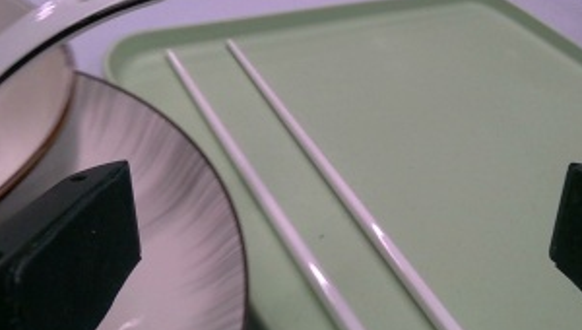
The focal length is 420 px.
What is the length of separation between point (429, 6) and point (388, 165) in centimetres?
21.0

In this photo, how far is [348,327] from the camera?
0.153 m

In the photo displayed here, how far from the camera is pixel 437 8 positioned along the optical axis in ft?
1.199

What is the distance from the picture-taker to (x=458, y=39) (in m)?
0.335

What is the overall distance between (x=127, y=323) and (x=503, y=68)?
1.022 feet

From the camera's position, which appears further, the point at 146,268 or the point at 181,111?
the point at 181,111

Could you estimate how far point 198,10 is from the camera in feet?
0.905

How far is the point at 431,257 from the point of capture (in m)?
0.184

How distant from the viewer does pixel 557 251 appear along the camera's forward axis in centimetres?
8.2

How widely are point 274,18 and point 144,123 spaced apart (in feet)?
0.464

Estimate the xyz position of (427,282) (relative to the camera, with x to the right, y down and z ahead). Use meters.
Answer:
(0.058, 0.049, 0.175)

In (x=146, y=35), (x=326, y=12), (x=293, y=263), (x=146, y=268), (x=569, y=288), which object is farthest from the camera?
(x=326, y=12)

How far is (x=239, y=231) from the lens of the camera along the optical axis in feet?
0.435

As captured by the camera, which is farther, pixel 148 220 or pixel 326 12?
pixel 326 12

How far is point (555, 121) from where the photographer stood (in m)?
0.287

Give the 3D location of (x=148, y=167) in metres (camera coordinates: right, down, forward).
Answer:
(-0.052, 0.001, 0.155)

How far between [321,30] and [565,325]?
220mm

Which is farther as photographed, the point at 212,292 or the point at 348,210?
the point at 348,210

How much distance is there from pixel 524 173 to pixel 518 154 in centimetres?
1.7

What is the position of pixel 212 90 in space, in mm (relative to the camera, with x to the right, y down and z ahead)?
(-41, -39, 221)

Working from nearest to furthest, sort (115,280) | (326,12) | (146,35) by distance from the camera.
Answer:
(115,280) < (146,35) < (326,12)

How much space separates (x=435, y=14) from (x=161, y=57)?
0.243 metres

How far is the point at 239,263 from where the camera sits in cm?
12.7
